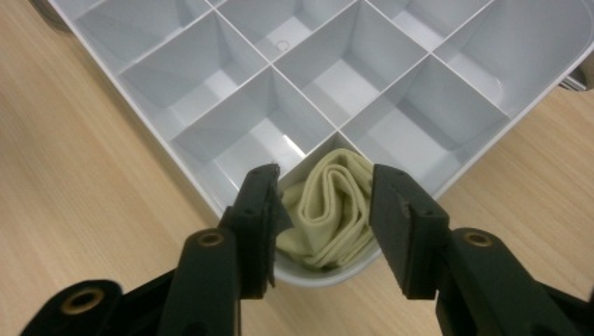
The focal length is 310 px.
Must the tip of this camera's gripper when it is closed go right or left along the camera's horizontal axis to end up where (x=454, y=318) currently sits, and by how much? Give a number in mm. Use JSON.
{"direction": "right", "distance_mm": 24}

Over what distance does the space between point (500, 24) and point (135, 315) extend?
0.910 feet

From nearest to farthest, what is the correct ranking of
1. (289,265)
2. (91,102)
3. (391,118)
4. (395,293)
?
(289,265)
(395,293)
(391,118)
(91,102)

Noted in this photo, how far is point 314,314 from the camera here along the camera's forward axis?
20.1 centimetres

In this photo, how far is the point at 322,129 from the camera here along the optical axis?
0.199m

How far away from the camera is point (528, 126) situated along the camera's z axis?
23.0cm

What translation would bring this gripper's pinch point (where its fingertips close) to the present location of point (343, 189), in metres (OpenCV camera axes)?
(0.017, 0.005, 0.051)

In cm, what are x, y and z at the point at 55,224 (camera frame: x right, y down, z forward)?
(-18.4, 4.3, 23.0)

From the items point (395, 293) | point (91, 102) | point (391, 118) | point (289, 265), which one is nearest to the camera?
point (289, 265)

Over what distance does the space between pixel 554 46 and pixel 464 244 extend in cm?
21.2

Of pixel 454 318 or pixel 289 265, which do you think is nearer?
pixel 454 318

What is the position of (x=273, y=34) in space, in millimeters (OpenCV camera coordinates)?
(-20, -117, 266)

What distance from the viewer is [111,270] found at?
21.8cm

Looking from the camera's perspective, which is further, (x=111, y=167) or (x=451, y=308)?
(x=111, y=167)

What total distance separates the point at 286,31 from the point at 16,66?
0.248 m

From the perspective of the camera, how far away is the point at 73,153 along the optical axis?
247mm

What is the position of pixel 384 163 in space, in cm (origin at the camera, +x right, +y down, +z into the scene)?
(6.6, -0.4, 22.8)

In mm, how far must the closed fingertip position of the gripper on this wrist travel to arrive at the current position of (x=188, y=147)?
119

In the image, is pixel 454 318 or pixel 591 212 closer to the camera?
pixel 454 318

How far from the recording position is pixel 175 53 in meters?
0.215

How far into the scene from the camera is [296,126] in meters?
0.238

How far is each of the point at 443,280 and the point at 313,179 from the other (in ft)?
0.346

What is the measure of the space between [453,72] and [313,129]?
9.6 cm

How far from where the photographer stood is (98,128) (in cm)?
25.2

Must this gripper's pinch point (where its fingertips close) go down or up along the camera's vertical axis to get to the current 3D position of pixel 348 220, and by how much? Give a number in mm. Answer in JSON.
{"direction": "down", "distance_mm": 21}

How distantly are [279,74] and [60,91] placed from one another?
20.9 cm

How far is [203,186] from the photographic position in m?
0.152
